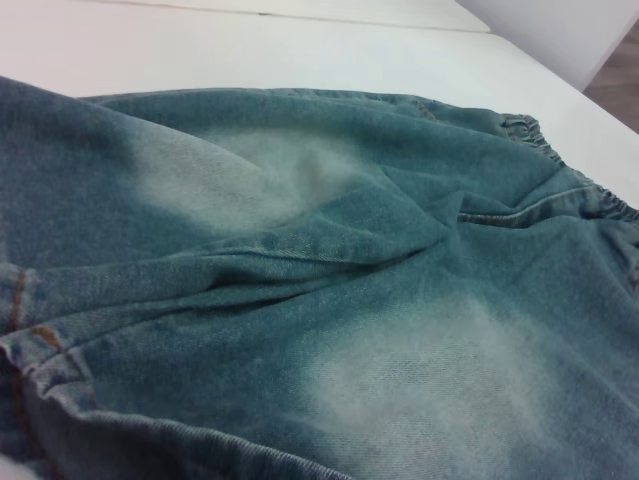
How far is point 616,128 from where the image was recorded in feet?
2.522

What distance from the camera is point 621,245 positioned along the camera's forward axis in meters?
0.443

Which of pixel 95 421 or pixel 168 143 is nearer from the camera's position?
pixel 95 421

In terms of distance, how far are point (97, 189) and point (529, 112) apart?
525 mm

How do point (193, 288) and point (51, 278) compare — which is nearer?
point (51, 278)

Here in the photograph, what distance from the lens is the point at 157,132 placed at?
0.310m

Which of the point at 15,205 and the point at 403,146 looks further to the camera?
the point at 403,146

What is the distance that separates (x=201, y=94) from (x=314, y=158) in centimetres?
7.9

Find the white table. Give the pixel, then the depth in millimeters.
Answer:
[301,51], 526 millimeters

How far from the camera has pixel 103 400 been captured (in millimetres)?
201

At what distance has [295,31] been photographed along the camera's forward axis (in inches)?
21.85

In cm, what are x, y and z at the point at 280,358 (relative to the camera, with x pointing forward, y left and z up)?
(24.9, 1.4, -4.7)

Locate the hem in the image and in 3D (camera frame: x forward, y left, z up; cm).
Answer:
(40,361), at (19.0, 8.4, -3.7)

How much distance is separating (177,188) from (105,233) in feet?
0.168

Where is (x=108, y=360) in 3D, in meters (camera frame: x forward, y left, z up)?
(0.203, 0.068, -0.039)

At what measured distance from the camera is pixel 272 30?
53.4 centimetres

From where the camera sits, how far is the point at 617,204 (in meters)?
0.486

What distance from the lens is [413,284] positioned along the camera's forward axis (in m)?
0.322

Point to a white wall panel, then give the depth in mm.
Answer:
(559, 30), 881 mm

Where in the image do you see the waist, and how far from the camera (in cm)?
[589,191], 46.4 cm
